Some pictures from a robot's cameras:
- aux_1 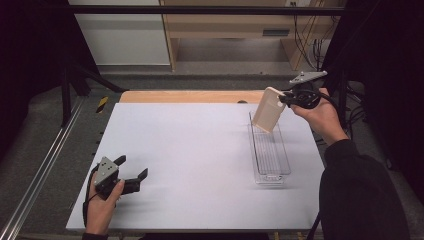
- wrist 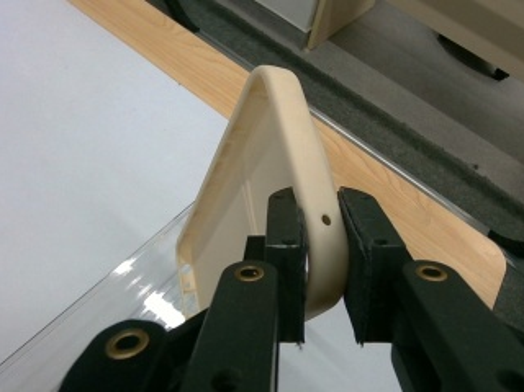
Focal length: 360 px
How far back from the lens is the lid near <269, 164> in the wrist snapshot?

about 15.4 cm

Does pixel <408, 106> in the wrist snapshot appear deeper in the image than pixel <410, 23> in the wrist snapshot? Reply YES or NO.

NO

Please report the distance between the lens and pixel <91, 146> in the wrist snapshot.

about 33.8 cm

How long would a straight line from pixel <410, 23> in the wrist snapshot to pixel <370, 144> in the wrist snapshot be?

about 95.6 cm

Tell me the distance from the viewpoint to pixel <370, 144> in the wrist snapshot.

about 129.0 cm

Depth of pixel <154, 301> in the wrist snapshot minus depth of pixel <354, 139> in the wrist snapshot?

about -101.7 cm

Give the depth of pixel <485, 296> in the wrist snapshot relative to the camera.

about 33.4 cm

